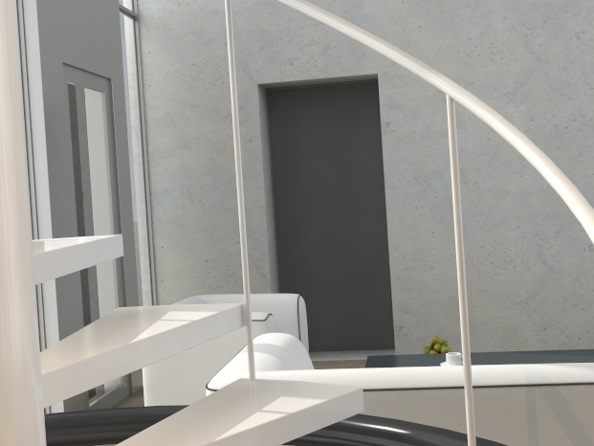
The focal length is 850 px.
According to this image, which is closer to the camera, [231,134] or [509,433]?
[509,433]

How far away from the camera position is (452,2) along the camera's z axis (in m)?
6.13

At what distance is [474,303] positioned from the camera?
6217mm

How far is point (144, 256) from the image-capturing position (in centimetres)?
641

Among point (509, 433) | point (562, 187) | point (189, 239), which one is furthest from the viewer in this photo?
point (189, 239)

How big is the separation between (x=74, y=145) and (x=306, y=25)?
2.17 m

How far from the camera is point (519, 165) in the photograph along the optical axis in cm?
613

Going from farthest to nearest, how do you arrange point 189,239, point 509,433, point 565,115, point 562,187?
point 189,239 → point 565,115 → point 509,433 → point 562,187

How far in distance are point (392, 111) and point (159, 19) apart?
191 centimetres

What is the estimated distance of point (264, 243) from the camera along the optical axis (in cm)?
640

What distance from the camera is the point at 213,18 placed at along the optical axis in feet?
20.9

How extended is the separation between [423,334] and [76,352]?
4848 mm

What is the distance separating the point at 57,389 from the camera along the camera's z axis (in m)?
1.50

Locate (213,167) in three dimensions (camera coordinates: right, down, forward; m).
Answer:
(-0.63, -0.43, 6.42)

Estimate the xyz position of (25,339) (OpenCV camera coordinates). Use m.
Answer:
(-0.41, 0.18, 1.28)

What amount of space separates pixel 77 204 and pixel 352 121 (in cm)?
249

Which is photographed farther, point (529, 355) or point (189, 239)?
point (189, 239)

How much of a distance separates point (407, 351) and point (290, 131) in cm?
192

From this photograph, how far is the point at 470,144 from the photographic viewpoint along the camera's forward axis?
20.2 ft

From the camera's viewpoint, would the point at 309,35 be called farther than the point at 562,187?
Yes

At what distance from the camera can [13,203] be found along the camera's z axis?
1270mm

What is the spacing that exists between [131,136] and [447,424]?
4.24 metres

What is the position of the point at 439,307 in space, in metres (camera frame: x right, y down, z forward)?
(1.04, 0.62, 6.25)
